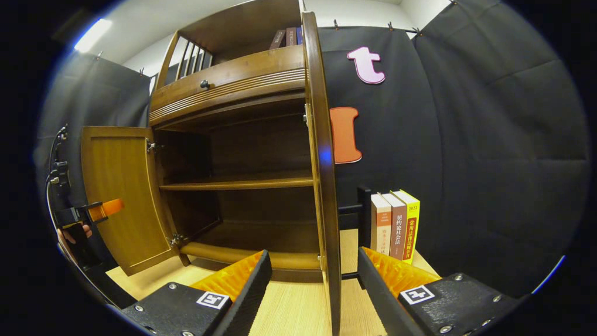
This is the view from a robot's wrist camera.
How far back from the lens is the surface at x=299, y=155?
82.9 centimetres.

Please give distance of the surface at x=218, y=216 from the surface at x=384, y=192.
91.9 centimetres.

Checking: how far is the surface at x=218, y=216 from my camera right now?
93.4 centimetres.

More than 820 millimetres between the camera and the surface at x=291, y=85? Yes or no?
No.

